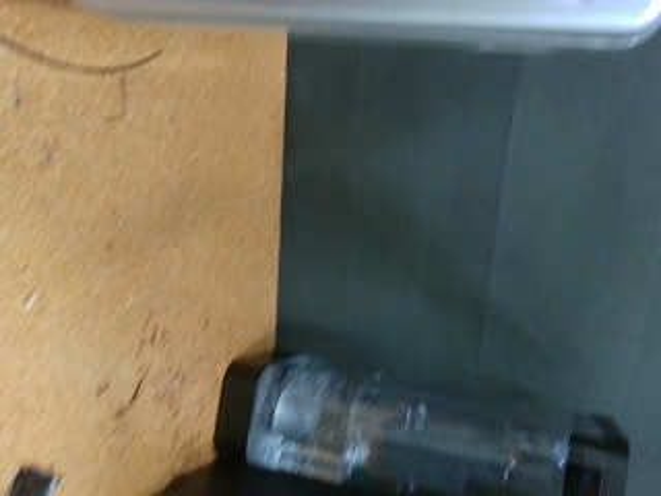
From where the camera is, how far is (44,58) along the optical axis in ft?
0.94

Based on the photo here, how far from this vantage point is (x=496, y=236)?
1.730 ft

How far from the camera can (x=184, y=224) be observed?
0.42 metres

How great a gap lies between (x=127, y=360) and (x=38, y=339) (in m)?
0.08

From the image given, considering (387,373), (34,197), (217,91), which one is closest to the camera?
(34,197)

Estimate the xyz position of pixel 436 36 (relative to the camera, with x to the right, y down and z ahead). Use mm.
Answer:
(28, -61, 184)

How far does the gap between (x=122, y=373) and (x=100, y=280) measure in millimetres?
66

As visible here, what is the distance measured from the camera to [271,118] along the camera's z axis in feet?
1.73

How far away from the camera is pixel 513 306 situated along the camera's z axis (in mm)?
541

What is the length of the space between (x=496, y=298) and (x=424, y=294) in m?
0.06

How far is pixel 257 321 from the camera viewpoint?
22.08 inches

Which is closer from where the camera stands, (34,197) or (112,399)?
(34,197)

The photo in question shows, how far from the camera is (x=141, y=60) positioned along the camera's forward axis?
35.2cm

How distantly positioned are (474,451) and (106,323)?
28.6 cm

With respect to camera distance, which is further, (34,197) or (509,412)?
(509,412)

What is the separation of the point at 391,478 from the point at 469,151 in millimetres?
267

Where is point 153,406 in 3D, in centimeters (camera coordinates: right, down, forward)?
(-12.2, 10.5, 41.6)

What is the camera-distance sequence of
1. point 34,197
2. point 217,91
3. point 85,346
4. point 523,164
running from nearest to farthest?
point 34,197 < point 85,346 < point 217,91 < point 523,164

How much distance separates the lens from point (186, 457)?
471mm

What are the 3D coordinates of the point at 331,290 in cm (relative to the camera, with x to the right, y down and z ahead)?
(-0.8, 4.2, 58.9)

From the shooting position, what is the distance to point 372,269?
1.873 ft

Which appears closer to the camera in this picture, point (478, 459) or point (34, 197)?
point (34, 197)

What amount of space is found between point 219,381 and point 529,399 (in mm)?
271
